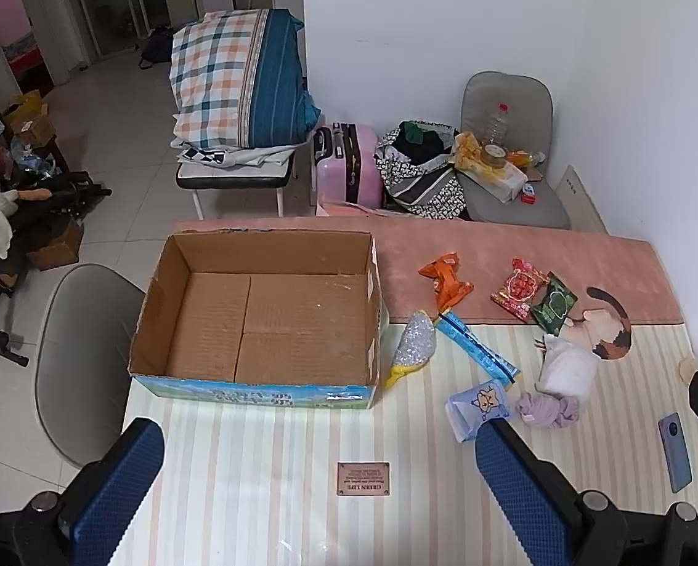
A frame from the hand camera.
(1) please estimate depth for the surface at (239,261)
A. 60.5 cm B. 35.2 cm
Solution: A.
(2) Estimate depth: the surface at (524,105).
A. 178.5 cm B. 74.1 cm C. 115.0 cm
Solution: C.
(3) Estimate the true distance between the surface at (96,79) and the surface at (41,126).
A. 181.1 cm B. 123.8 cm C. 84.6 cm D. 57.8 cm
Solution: A.
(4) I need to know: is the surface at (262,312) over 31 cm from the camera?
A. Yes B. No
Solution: A.
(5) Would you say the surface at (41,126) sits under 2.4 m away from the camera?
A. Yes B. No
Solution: A.
